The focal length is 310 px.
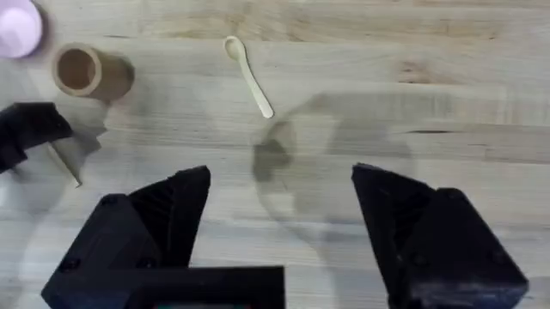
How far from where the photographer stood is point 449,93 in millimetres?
384

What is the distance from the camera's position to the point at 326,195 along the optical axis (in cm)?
40.1

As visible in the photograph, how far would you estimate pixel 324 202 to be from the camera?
40.2 centimetres

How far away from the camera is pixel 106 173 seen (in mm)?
409

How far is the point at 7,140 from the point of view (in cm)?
30.4

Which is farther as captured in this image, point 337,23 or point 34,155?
point 34,155

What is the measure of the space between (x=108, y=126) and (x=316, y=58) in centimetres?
27.8

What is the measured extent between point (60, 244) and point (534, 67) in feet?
2.107

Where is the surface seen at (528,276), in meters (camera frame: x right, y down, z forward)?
(0.317, 0.162, 0.399)

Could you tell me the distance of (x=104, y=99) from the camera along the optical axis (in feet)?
1.254

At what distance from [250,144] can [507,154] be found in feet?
1.048

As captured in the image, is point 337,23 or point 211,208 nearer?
point 337,23

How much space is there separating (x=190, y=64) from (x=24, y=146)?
0.196 metres

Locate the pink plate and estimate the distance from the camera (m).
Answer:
[17, 26], 0.391 m

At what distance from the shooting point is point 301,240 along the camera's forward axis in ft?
1.337

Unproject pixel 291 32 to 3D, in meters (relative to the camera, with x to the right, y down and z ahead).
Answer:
(0.016, -0.144, 0.384)

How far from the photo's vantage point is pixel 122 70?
1.242ft

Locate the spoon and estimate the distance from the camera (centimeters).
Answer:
[247,75], 38.9 centimeters

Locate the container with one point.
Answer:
(82, 70)

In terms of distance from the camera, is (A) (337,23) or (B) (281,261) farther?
(B) (281,261)
